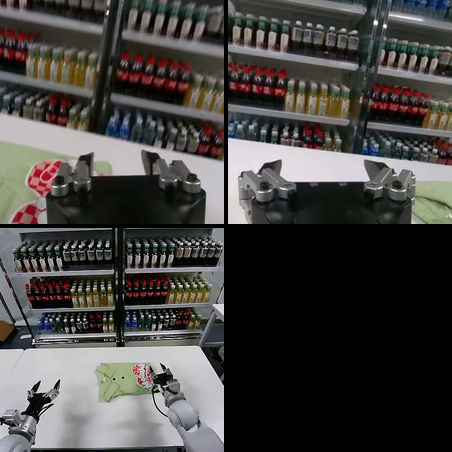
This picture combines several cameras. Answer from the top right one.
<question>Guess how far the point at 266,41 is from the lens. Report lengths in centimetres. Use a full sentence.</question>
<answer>The distance between the lens and the point at 266,41 is 119.6 centimetres.</answer>
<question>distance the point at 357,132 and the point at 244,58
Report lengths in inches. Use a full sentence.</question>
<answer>In the real scene, the point at 357,132 and the point at 244,58 are separated by 39.1 inches, point to point.</answer>
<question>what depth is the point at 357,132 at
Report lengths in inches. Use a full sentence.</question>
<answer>Relative to the camera, the point at 357,132 sits at a depth of 50.2 inches.</answer>
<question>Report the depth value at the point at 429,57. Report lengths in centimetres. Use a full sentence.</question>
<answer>The camera sees the point at 429,57 at a depth of 142.6 centimetres.</answer>
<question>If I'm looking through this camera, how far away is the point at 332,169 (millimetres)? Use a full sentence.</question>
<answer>Relative to the camera, the point at 332,169 sits at a depth of 508 millimetres.</answer>
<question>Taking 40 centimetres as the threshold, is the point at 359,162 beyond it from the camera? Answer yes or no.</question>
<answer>Yes</answer>
